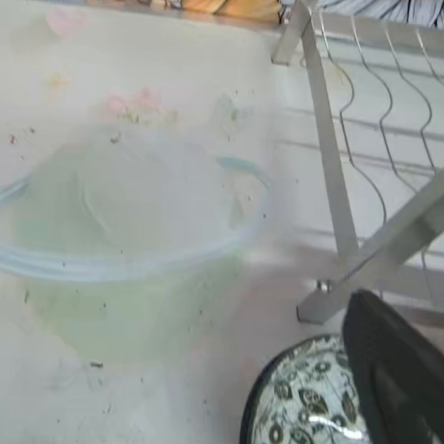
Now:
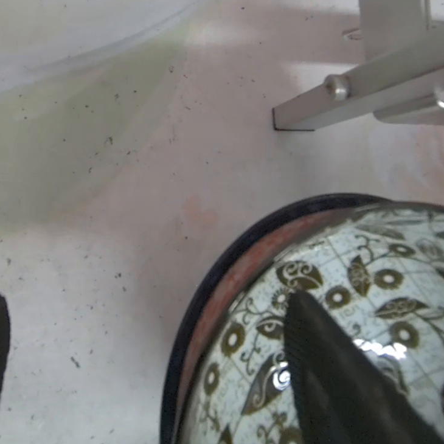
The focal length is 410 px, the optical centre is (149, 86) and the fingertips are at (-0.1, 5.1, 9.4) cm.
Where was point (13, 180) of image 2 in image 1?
[146, 329]
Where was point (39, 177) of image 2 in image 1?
[160, 329]
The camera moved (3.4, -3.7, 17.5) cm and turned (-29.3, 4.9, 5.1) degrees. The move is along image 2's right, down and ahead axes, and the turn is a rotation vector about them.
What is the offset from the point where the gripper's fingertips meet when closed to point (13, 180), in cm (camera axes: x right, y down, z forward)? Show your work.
In image 1: (146, 329)
Lens distortion: small
Without the rotation = (146, 329) rotated by (29.3, -4.9, -5.1) degrees = (123, 97)
Shift in x = 123 - 13 = 110 px
Pixels from centre = 123 - 149 = -26 px
Depth = (focal length * move right - pixels from centre * move ahead) / shift = (410 * 3.4 - (-26) * 17.5) / 110 = (1394 - (-455)) / 110 = 1849 / 110 = 16.8 cm
Right of the camera ~ -5.5 cm
Down from the camera ~ 3.6 cm
Offset = (right, down, depth) - fingertips = (-5.5, 3.6, 16.8) - (-0.1, 5.1, 9.4) = (-5.4, -1.5, 7.4) cm
Between the fingers? no
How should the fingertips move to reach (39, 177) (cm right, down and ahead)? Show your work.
In image 1: (160, 329)
Lens distortion: small
Without the rotation = (160, 329) rotated by (29.3, -4.9, -5.1) degrees = (135, 96)
Shift in x = 135 - 39 = 96 px
Pixels from centre = 135 - 149 = -14 px
Depth = (focal length * move right - pixels from centre * move ahead) / shift = (410 * 3.4 - (-14) * 17.5) / 96 = (1394 - (-245)) / 96 = 1639 / 96 = 17.1 cm
Right of the camera ~ -4.6 cm
Down from the camera ~ 3.6 cm
Offset = (right, down, depth) - fingertips = (-4.6, 3.6, 17.1) - (-0.1, 5.1, 9.4) = (-4.5, -1.5, 7.7) cm
Between the fingers? no
